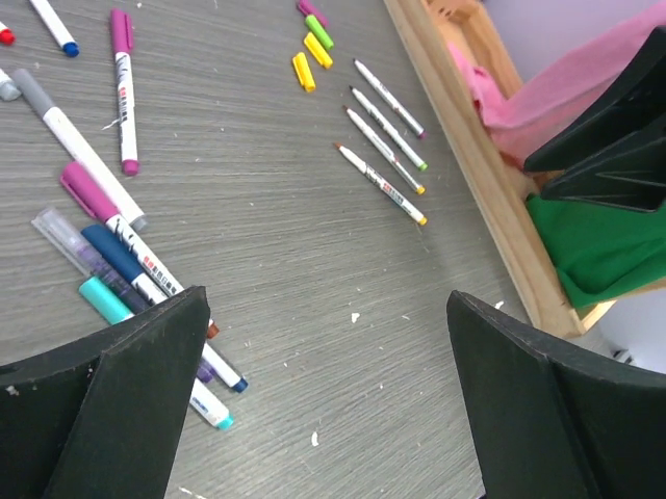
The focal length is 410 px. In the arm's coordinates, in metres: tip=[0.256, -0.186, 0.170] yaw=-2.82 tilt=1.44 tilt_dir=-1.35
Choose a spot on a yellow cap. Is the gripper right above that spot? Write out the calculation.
Yellow cap: at (317, 51)
Spot straight below the gripper: (184, 374)
Offset right in the picture ≈ 0.072 m
Offset up in the picture ≈ 0.361 m
Picture right, in the arm's axes = (cos(yaw), sin(yaw)) = (cos(-2.82), sin(-2.82)) = (-0.949, -0.316)
Picture up, in the arm's axes = (-sin(yaw), cos(yaw)) = (0.316, -0.949)
Move = offset right * picture right + offset up * picture up = 0.072 * (-0.949, -0.316) + 0.361 * (0.316, -0.949) = (0.046, -0.365) m
New position = tip + move = (0.256, -0.186) + (0.046, -0.365) = (0.302, -0.551) m
Length of the move = sqrt(0.046^2 + (-0.365)^2) = 0.368 m
Lined up (within 0.02 m)? 0.368 >= 0.02, so no
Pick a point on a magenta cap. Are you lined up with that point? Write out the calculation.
Magenta cap: at (77, 182)
Spot straight below the gripper: (184, 374)
Offset right in the picture ≈ -0.092 m
Offset up in the picture ≈ 0.101 m
Picture right, in the arm's axes = (cos(yaw), sin(yaw)) = (cos(-2.82), sin(-2.82)) = (-0.949, -0.316)
Picture up, in the arm's axes = (-sin(yaw), cos(yaw)) = (0.316, -0.949)
Move = offset right * picture right + offset up * picture up = -0.092 * (-0.949, -0.316) + 0.101 * (0.316, -0.949) = (0.119, -0.067) m
New position = tip + move = (0.256, -0.186) + (0.119, -0.067) = (0.375, -0.253) m
Length of the move = sqrt(0.119^2 + (-0.067)^2) = 0.137 m
Lined up (within 0.02 m)? 0.137 >= 0.02, so no
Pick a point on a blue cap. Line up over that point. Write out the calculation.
Blue cap: at (102, 239)
Spot straight below the gripper: (184, 374)
Offset right in the picture ≈ -0.068 m
Offset up in the picture ≈ 0.068 m
Picture right, in the arm's axes = (cos(yaw), sin(yaw)) = (cos(-2.82), sin(-2.82)) = (-0.949, -0.316)
Picture up, in the arm's axes = (-sin(yaw), cos(yaw)) = (0.316, -0.949)
Move = offset right * picture right + offset up * picture up = -0.068 * (-0.949, -0.316) + 0.068 * (0.316, -0.949) = (0.086, -0.043) m
New position = tip + move = (0.256, -0.186) + (0.086, -0.043) = (0.342, -0.229) m
Length of the move = sqrt(0.086^2 + (-0.043)^2) = 0.096 m
Lined up to begin with (within 0.02 m)? 0.096 >= 0.02, so no
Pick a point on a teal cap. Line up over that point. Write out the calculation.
Teal cap: at (100, 296)
Spot straight below the gripper: (184, 374)
Offset right in the picture ≈ -0.059 m
Offset up in the picture ≈ 0.034 m
Picture right, in the arm's axes = (cos(yaw), sin(yaw)) = (cos(-2.82), sin(-2.82)) = (-0.949, -0.316)
Picture up, in the arm's axes = (-sin(yaw), cos(yaw)) = (0.316, -0.949)
Move = offset right * picture right + offset up * picture up = -0.059 * (-0.949, -0.316) + 0.034 * (0.316, -0.949) = (0.067, -0.014) m
New position = tip + move = (0.256, -0.186) + (0.067, -0.014) = (0.323, -0.200) m
Length of the move = sqrt(0.067^2 + (-0.014)^2) = 0.068 m
Lined up to begin with (within 0.02 m)? 0.068 >= 0.02, so no
